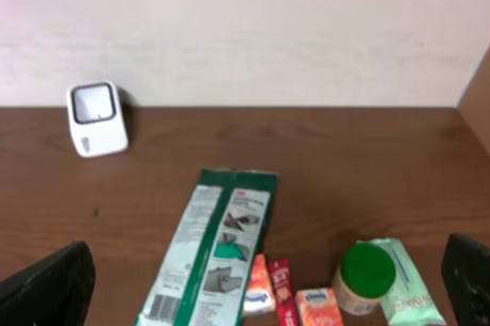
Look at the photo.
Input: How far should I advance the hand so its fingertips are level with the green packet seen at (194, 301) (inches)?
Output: About 10 inches.
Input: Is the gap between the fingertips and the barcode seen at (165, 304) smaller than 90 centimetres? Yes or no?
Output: Yes.
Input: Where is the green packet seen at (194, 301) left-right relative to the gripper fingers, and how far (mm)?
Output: 89 millimetres to the left.
